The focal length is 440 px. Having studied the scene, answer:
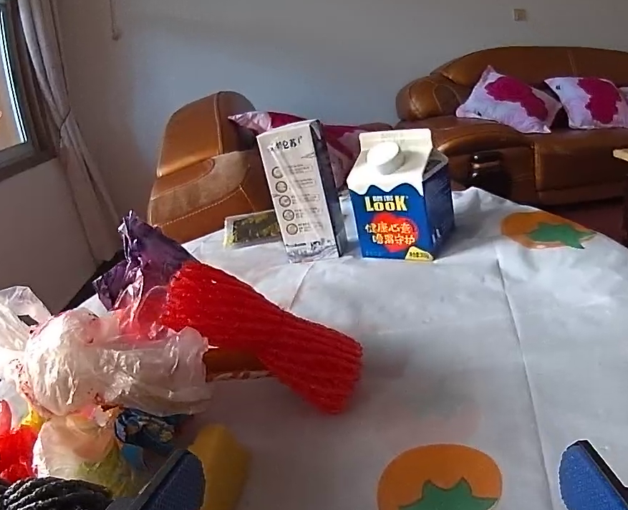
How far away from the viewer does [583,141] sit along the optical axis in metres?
1.78

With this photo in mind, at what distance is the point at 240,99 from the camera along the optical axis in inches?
73.79

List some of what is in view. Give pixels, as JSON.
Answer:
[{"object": "clear plastic bag", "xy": [97, 364]}]

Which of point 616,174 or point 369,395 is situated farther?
point 616,174

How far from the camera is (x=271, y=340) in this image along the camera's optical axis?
217 millimetres

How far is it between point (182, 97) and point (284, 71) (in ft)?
2.10

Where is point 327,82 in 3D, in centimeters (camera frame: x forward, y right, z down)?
(260.9, 5.6, -107.4)

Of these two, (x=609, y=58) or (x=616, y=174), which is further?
(x=609, y=58)

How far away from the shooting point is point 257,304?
222mm

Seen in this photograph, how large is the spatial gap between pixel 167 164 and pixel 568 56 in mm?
2428

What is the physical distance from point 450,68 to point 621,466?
8.669ft

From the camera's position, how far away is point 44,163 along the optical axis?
2153mm

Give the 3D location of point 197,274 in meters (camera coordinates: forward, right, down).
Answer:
(0.221, -0.060, 0.009)

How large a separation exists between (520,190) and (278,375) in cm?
193.8

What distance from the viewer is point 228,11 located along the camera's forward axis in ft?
7.92

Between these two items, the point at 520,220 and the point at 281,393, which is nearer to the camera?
the point at 281,393

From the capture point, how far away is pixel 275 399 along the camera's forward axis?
0.820 ft

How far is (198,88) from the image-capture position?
2561 millimetres
